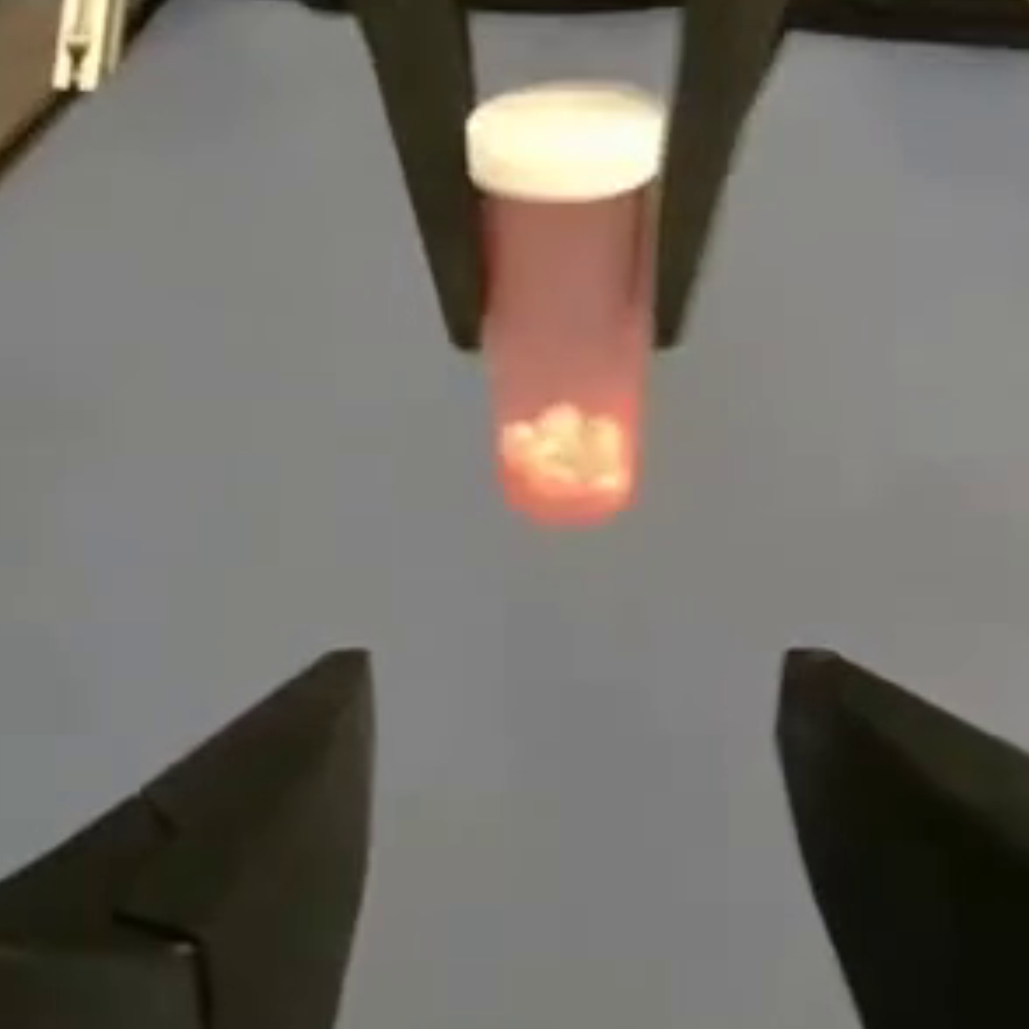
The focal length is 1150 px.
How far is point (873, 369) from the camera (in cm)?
34.2
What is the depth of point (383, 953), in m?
0.215
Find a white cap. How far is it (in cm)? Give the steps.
Pixel: (561, 138)
Edges: (467, 141), (663, 141)
Apparent span = 663 - 467 = 196 px
Physical span ≈ 2.6 cm
Depth = focal length * physical span / apparent span = 1150 * 2.6 / 196 = 15.3 cm
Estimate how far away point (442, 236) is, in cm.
15.8
